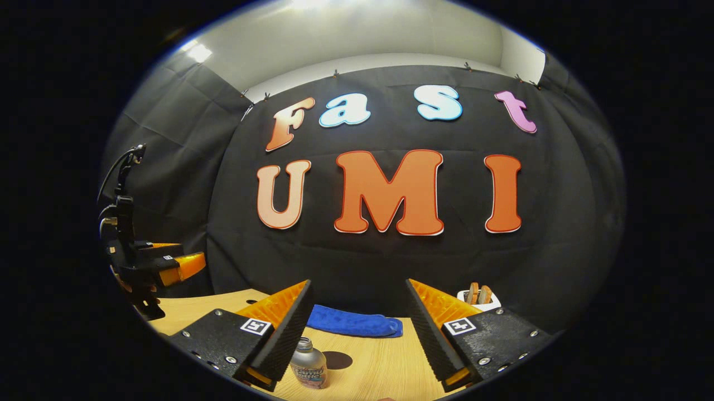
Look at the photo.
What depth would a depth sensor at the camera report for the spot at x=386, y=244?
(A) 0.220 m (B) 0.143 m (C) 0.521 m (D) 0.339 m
C
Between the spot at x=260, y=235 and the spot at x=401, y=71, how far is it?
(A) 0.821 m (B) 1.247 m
B
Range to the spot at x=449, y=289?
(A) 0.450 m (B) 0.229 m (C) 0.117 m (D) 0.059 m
A
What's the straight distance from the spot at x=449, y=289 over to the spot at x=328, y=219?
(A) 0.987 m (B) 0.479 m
B
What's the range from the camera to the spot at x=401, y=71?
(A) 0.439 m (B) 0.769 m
B
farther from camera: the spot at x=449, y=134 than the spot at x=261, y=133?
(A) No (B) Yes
A
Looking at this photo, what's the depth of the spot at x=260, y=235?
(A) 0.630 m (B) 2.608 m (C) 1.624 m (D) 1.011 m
A
